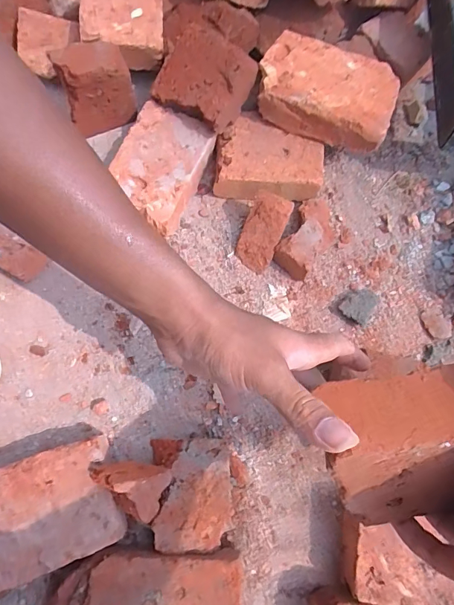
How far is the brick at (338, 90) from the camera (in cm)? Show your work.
Edge pixels: (260, 63), (395, 106)
Physical size ≈ 18.2 cm
Apparent size = √((395 − 260)² + (106 − 63)²) = 142 px
Focal length ≈ 420 px
Depth = focal length × physical size / apparent size = 420 × 18.2 / 142 = 53.8 cm
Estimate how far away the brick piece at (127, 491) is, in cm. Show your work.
Edge pixels: (90, 476), (172, 476)
Physical size ≈ 7.9 cm
Apparent size = 172 − 90 = 82 px
Depth = focal length × physical size / apparent size = 420 × 7.9 / 82 = 40.5 cm
